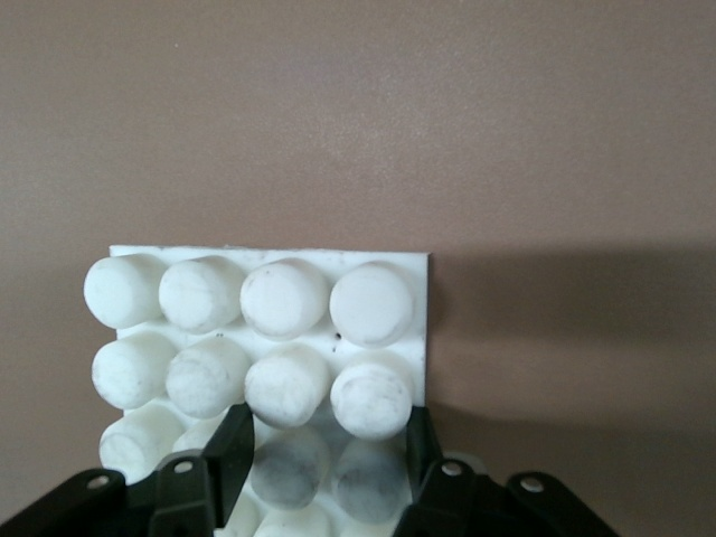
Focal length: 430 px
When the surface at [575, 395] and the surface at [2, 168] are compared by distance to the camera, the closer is the surface at [575, 395].
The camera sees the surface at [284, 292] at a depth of 14.1 cm.
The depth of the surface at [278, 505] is 15.2 cm.
